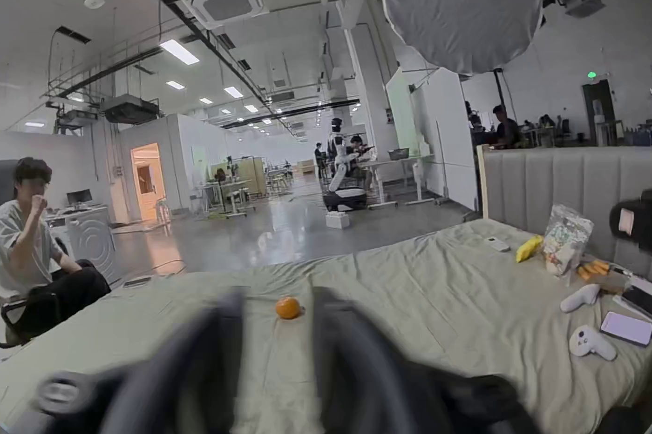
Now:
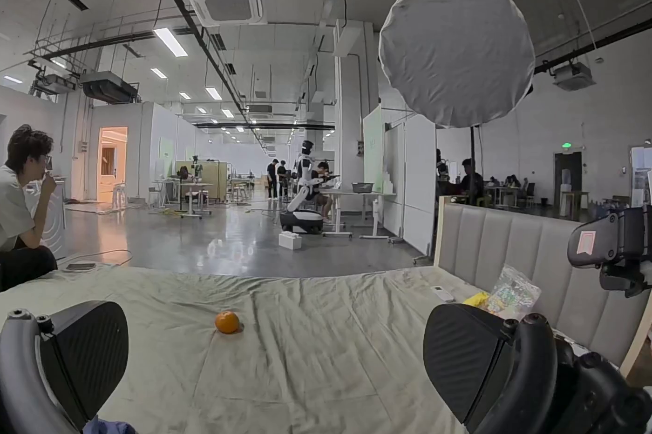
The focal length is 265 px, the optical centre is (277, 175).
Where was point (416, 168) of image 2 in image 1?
[448, 124]
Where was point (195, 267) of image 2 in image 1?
[249, 262]
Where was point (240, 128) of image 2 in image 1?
[267, 121]
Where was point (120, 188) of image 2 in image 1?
[162, 202]
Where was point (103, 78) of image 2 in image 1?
[122, 102]
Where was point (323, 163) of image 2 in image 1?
[356, 137]
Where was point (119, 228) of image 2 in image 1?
[168, 240]
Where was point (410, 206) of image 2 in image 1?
[450, 163]
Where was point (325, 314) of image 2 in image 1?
[384, 284]
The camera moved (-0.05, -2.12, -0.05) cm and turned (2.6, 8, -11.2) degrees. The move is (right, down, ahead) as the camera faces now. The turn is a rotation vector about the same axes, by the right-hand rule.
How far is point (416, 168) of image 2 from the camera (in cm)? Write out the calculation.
Same point in image 1: (448, 124)
Lens distortion: too large to triangulate
Estimated depth ≈ 309.7 cm
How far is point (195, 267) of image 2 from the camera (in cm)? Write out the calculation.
Same point in image 1: (249, 262)
Lens distortion: too large to triangulate
Estimated depth ≈ 262.2 cm
